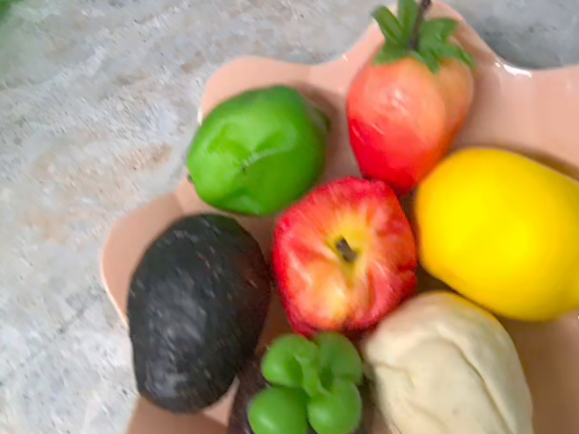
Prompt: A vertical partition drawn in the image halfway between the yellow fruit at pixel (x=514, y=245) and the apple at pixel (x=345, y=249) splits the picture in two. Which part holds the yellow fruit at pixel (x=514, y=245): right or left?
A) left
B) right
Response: B)

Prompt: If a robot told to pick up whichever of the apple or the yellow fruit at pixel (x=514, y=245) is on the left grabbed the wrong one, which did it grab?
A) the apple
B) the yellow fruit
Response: B)

